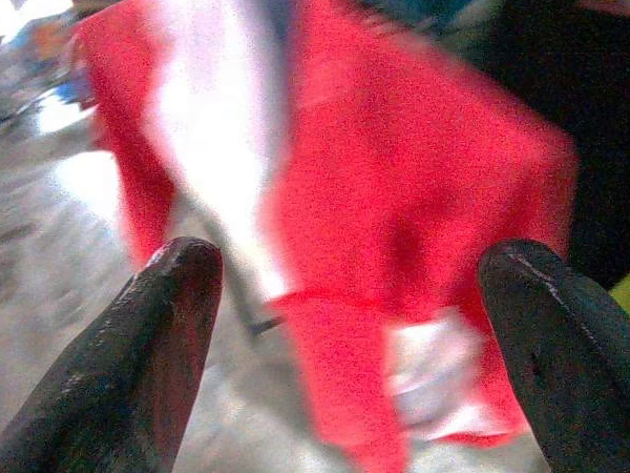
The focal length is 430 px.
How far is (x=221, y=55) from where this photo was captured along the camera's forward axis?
0.957 feet

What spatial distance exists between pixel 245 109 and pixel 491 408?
32.5 cm

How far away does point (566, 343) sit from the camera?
0.066 metres

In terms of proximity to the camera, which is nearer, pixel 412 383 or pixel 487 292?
pixel 487 292

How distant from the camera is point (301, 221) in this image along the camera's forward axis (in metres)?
0.320

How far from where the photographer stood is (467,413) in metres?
0.392

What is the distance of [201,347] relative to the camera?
0.087m

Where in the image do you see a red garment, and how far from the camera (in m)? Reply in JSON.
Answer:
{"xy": [404, 248], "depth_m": 0.313}

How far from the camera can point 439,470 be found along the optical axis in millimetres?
727

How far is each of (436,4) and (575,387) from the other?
99.7 centimetres

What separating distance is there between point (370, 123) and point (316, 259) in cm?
11.7

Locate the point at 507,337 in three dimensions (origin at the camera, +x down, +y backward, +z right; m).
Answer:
(0.021, -0.087, 0.040)

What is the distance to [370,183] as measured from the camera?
28.5 centimetres

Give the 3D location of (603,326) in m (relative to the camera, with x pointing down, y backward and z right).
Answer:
(0.013, -0.062, 0.043)

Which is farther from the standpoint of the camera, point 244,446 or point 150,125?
point 244,446

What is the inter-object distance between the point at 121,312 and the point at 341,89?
21.8 centimetres

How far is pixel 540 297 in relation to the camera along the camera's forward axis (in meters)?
0.073
